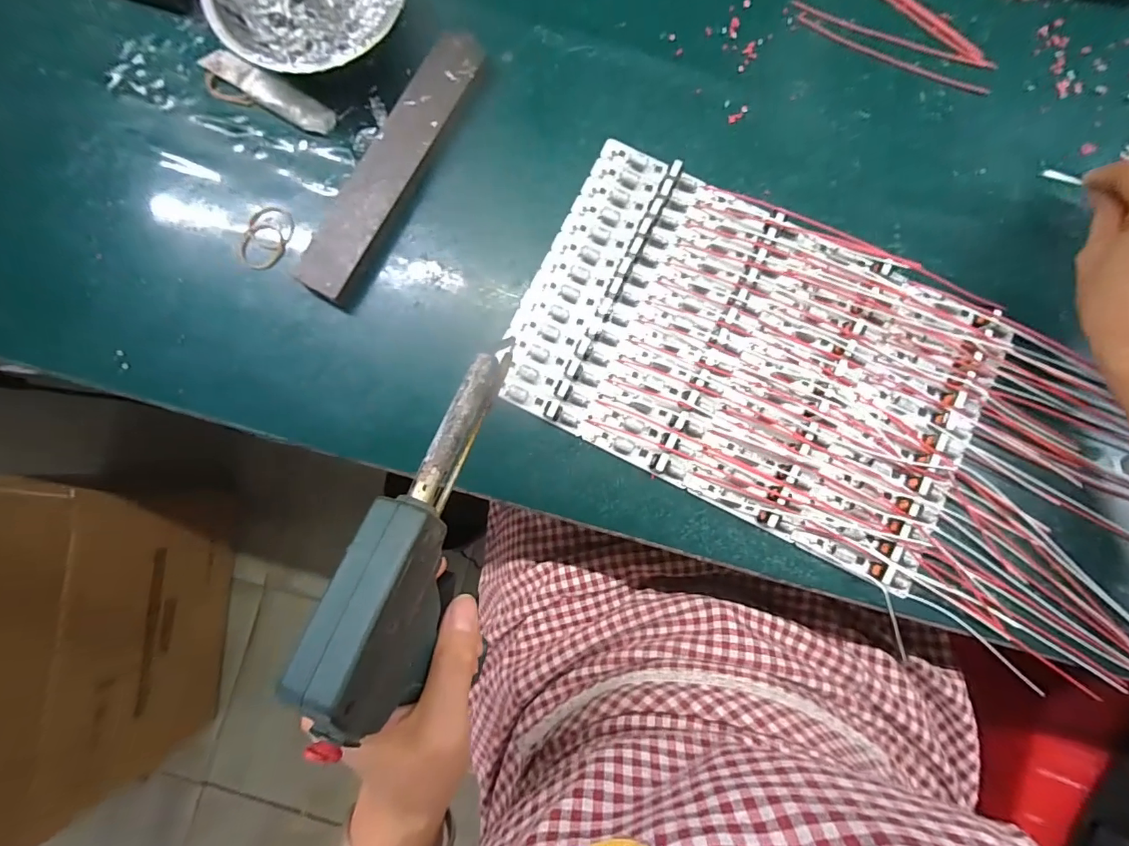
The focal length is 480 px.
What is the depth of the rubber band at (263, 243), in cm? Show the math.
Edge pixels: (279, 208), (253, 269)
Physical span ≈ 4.5 cm
Span in the image = √((279 − 253)² + (269 − 208)²) = 66 px
Distance from the camera = focal length × physical span ÷ span in the image = 480 × 4.5 ÷ 66 = 32.7 cm
